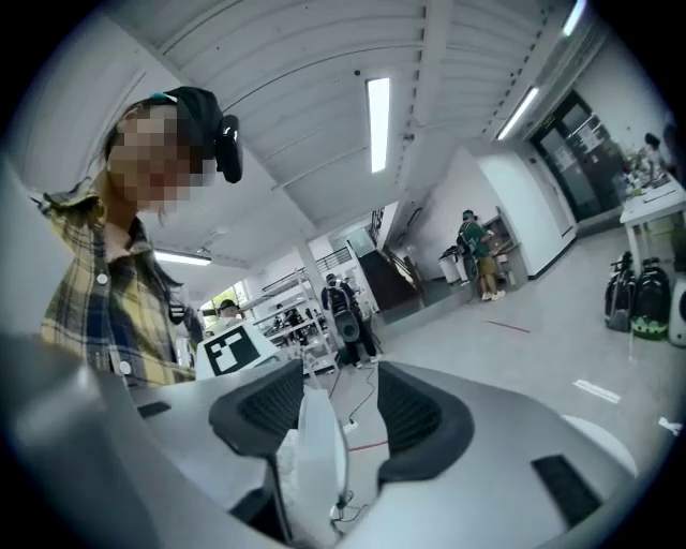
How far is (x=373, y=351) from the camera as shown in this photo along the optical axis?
242.5 centimetres

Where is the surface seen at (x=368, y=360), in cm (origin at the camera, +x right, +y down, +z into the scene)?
(41.2, 130.6, 250.1)

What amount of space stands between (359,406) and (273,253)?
10.530 ft

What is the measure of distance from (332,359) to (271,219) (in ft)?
8.60

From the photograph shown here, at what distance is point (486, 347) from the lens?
1319 millimetres

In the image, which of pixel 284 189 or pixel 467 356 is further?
pixel 284 189

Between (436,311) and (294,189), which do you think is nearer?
(294,189)

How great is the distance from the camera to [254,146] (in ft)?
4.04

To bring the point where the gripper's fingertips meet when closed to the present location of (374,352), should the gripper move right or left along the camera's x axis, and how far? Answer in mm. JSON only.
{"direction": "right", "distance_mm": 504}

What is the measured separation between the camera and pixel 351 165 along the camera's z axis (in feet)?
6.82

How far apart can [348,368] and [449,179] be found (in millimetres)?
4201

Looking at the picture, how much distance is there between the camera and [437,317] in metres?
2.85

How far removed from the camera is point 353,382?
2.00 m

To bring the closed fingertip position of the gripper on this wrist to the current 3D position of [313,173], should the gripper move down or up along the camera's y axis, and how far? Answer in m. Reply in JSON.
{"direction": "up", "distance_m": 1.525}

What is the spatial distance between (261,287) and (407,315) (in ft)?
17.40

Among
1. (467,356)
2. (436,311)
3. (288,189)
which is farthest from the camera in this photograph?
(436,311)

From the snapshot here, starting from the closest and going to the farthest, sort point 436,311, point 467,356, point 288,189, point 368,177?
1. point 467,356
2. point 288,189
3. point 368,177
4. point 436,311

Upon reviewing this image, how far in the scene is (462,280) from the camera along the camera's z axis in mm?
3431

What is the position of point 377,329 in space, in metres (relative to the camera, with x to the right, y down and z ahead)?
(0.705, 0.984, 3.191)

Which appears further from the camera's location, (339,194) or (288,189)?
(339,194)

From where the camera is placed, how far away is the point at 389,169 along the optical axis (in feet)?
8.00

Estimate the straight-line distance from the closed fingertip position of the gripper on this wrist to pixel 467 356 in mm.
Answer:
1992

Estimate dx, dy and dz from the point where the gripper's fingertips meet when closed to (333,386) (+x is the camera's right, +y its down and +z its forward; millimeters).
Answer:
(-123, 1433, 1957)

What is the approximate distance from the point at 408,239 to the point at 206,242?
5.94 m

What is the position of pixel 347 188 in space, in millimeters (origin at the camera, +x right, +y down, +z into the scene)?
(81, -1601, 2567)

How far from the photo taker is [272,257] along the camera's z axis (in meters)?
3.39

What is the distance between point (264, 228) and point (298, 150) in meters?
1.45
